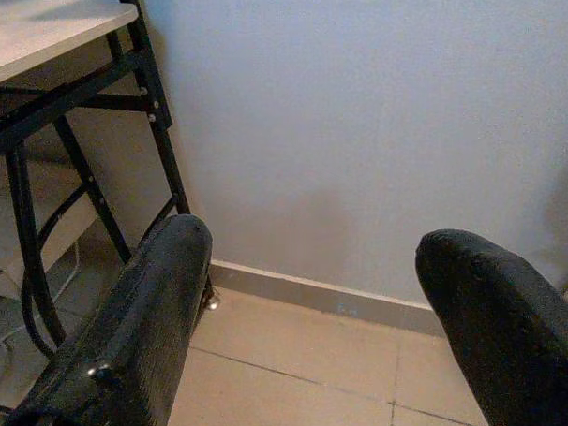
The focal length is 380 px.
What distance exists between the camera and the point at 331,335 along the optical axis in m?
0.89

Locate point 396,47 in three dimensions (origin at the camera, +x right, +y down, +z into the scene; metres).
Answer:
(0.150, -0.221, 0.505)

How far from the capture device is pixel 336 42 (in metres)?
0.52

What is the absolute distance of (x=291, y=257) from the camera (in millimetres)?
862

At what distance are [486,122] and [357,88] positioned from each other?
187 mm

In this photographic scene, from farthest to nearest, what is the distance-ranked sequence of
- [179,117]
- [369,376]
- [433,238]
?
[369,376], [179,117], [433,238]

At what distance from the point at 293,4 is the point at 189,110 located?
26.3cm

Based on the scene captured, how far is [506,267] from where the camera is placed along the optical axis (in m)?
0.07

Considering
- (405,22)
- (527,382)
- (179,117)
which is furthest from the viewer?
(179,117)

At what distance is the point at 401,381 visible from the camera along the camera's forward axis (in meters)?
0.81

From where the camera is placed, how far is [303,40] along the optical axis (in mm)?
535

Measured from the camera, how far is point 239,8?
0.53 meters

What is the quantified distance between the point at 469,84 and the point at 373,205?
0.833 feet

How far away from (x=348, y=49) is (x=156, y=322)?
0.53 metres

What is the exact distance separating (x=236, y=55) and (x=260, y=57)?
0.04 m

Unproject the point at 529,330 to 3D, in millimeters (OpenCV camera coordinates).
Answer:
(40, 19, 62)

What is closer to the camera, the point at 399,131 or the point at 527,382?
the point at 527,382

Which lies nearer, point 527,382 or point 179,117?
point 527,382

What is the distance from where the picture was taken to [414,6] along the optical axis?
469 mm

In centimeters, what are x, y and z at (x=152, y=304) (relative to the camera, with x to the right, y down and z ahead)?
(-2.2, 1.6, 6.4)

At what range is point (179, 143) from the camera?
734mm

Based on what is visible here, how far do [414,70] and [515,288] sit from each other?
0.51 m

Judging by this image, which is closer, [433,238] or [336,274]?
[433,238]
